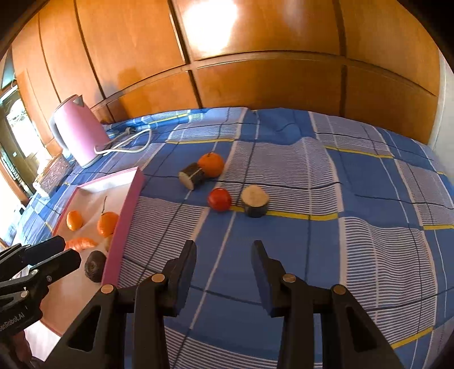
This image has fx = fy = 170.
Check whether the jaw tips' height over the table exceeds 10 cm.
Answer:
nope
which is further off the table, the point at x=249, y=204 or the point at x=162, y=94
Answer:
the point at x=162, y=94
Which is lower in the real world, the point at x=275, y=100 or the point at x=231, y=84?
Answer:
the point at x=275, y=100
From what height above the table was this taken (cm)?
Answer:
17.2 cm
